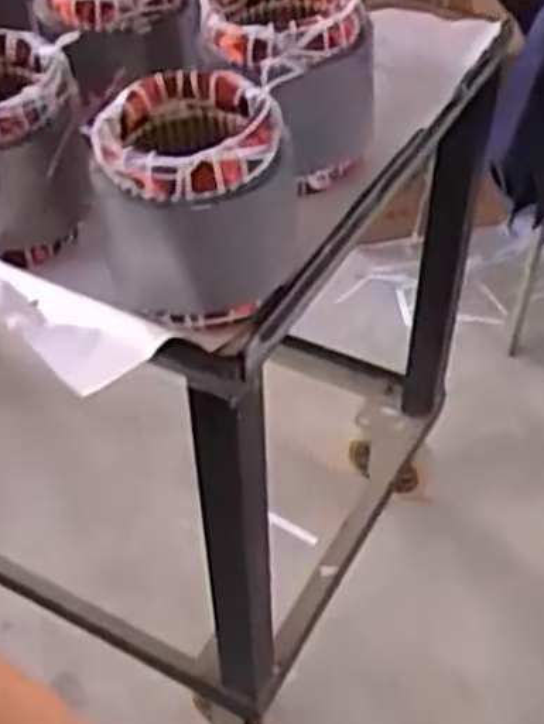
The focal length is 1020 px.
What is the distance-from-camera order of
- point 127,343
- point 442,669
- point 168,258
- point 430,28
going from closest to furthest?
1. point 127,343
2. point 168,258
3. point 430,28
4. point 442,669

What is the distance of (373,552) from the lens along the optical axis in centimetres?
167.2

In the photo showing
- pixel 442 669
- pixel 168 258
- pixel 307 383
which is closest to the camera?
pixel 168 258

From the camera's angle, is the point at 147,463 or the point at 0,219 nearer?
the point at 0,219

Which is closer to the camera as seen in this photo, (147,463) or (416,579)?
(416,579)

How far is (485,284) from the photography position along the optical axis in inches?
84.86

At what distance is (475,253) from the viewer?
2237mm

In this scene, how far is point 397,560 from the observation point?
167.5 centimetres

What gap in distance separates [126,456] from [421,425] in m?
0.567

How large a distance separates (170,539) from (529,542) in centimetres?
61.0

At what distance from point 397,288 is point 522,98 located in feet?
1.679

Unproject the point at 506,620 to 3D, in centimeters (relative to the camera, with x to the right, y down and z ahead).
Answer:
(35.7, 39.6, 158.4)

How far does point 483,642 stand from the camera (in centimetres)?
155.8

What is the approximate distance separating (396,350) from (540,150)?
444 millimetres

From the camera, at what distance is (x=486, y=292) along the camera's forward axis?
2115mm

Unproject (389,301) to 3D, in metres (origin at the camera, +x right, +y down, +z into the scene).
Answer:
(0.241, -0.125, 2.142)

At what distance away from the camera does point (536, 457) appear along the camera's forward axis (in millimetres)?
1792

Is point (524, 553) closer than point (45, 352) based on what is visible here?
No

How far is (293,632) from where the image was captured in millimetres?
1386

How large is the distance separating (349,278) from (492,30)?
1005 millimetres

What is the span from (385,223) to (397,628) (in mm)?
928

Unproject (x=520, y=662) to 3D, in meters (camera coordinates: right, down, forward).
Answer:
(0.365, 0.444, 1.528)

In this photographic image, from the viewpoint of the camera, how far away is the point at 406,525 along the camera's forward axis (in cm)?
171.6
